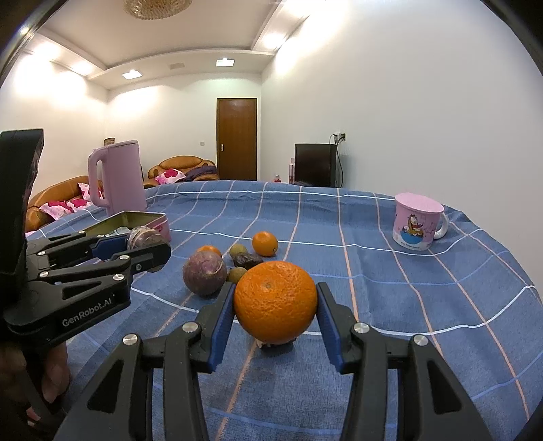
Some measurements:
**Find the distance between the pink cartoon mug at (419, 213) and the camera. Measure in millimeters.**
Approximately 290 mm

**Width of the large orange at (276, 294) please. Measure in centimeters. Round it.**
Approximately 4 cm

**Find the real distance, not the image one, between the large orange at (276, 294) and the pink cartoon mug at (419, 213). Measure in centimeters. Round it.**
Approximately 32 cm

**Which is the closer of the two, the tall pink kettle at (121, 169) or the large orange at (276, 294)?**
The large orange

